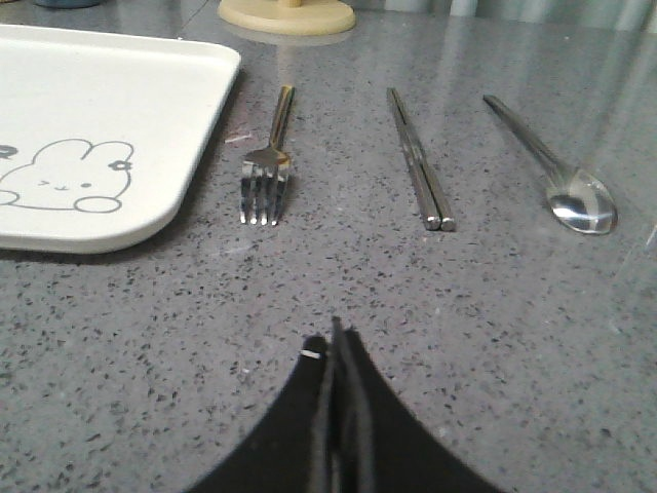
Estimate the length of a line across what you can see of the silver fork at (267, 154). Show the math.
Real size ~ 2.2 cm
Endpoints: (246, 153), (288, 156)
Apparent size = sqrt((288 - 246)**2 + (156 - 153)**2) = 42 px
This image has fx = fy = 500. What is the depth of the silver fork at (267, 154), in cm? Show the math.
Distance from the camera = focal length * real size / apparent size = 500 * 2.2 / 42 = 26.2 cm
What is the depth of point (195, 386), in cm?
16.2
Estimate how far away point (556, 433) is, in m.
0.159
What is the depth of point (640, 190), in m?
0.295
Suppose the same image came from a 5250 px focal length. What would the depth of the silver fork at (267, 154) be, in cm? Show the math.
Distance from the camera = focal length * real size / apparent size = 5250 * 2.2 / 42 = 275.0 cm
